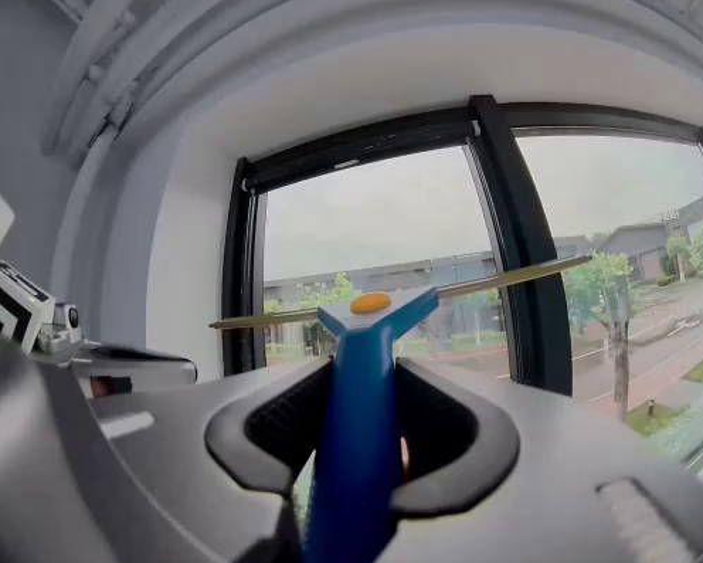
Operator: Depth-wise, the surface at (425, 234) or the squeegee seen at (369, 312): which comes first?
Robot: squeegee seen at (369, 312)
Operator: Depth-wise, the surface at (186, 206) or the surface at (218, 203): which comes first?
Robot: surface at (186, 206)
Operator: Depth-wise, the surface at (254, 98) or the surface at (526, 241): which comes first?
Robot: surface at (526, 241)
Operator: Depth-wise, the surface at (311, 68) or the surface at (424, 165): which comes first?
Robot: surface at (311, 68)
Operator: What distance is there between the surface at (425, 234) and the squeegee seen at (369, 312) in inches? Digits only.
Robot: 22.4
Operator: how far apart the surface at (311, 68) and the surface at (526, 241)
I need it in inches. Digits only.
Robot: 27.9
